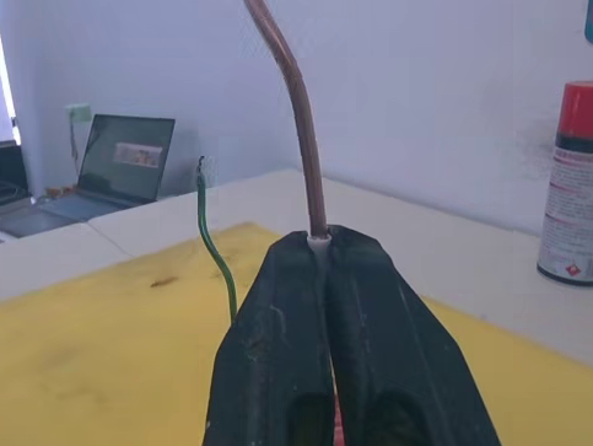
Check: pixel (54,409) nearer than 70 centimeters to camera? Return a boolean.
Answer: true
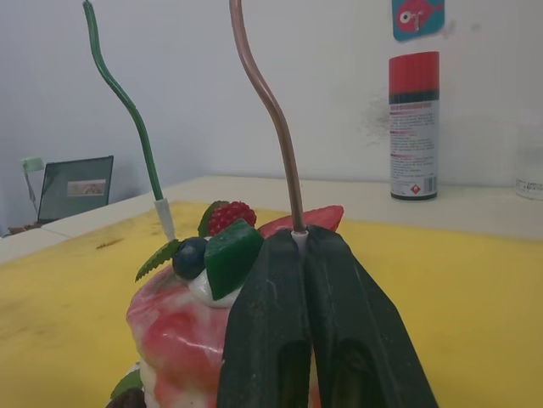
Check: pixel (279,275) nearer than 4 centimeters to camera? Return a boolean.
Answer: false
